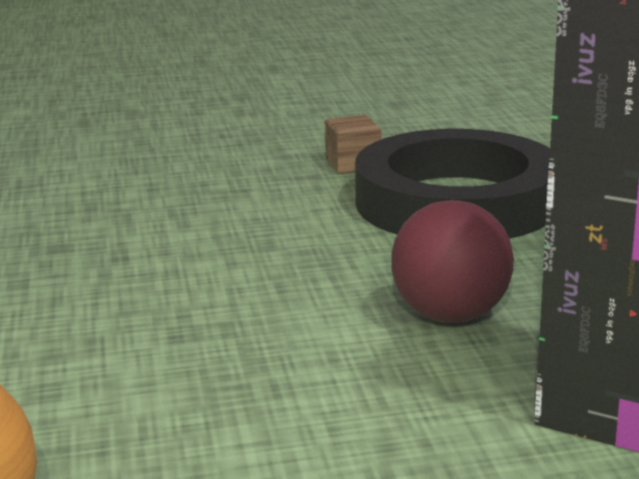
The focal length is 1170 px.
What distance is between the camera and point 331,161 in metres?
0.694

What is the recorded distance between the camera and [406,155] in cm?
66.0

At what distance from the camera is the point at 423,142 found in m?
0.664

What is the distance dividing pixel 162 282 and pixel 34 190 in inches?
6.12

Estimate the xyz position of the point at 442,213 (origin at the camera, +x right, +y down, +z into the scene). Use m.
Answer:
(0.052, -0.011, 0.492)

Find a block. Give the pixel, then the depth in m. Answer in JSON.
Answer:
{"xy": [348, 140], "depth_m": 0.678}

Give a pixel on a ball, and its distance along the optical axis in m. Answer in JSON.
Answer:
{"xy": [452, 261], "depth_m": 0.481}

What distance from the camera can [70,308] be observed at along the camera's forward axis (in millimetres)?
535

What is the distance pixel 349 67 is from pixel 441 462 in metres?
0.529

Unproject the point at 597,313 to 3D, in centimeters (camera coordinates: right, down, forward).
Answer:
(9.7, 2.6, 40.5)

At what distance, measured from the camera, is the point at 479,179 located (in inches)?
26.47

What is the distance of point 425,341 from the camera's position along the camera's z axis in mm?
498

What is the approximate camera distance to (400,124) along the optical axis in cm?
76.9

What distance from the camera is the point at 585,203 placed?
1.287ft

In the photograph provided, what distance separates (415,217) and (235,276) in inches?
4.18

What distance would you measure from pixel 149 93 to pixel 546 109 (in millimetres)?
284
